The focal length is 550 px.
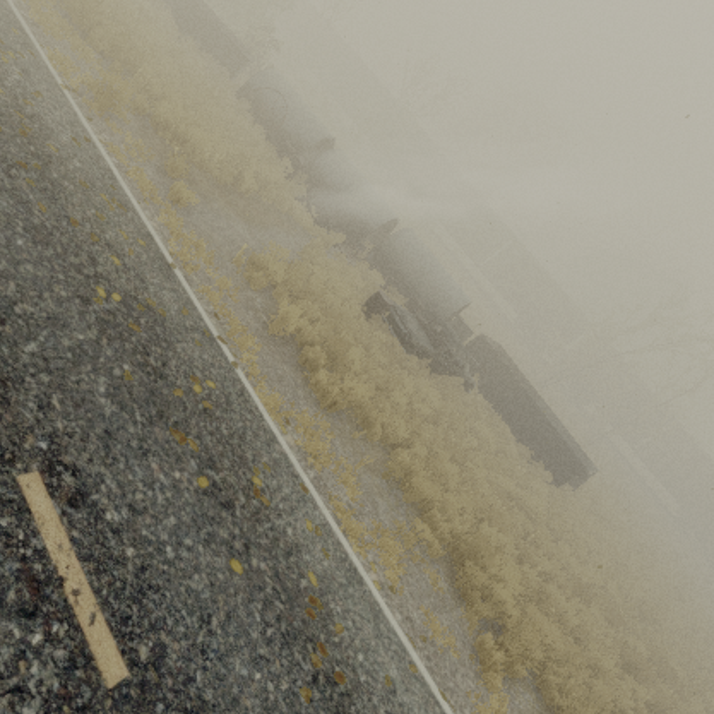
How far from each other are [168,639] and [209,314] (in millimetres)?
4842

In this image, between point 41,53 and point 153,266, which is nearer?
point 153,266

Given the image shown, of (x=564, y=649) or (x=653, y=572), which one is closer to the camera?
(x=564, y=649)

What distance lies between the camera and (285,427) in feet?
25.4

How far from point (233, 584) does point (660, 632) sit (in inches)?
686

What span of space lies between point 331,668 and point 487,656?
371 centimetres

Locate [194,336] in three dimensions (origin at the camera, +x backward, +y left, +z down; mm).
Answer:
(-6898, 2113, -280)

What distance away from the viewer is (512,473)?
15802 millimetres

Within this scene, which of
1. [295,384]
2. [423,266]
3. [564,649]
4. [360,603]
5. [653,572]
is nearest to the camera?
[360,603]

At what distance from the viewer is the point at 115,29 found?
37.1 feet

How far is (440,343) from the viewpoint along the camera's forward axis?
1766 centimetres

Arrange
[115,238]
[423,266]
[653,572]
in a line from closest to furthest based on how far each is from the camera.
1. [115,238]
2. [423,266]
3. [653,572]

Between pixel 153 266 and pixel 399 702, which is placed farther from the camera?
pixel 153 266

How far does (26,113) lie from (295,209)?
9.98m

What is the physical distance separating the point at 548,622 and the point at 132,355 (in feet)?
27.4

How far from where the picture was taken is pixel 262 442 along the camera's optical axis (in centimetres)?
671

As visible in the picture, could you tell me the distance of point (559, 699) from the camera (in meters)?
8.94
